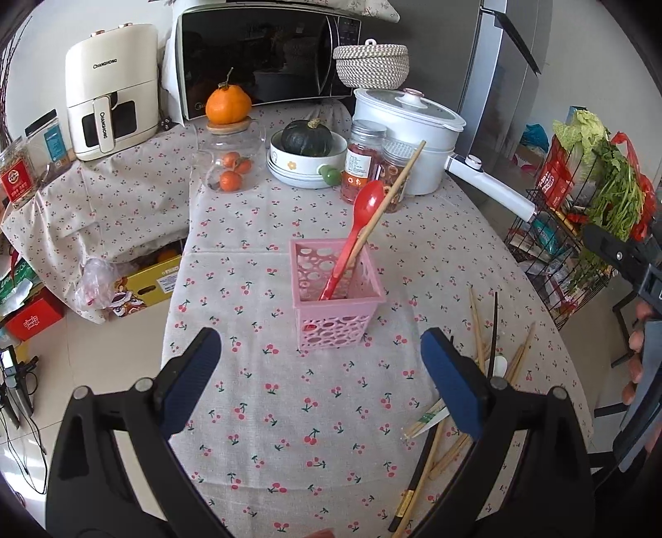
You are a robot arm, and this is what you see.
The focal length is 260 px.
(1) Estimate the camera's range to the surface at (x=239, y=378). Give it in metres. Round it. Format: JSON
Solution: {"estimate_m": 0.24}
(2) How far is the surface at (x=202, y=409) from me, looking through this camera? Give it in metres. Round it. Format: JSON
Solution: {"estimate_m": 0.21}
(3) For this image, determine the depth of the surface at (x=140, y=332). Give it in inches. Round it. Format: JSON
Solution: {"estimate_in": 22}
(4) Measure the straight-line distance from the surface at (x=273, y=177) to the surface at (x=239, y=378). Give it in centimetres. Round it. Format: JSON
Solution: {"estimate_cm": 38}
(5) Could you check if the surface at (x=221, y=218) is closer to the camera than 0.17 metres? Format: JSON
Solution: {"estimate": false}
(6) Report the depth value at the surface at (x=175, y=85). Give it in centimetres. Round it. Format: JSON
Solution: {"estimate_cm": 37}
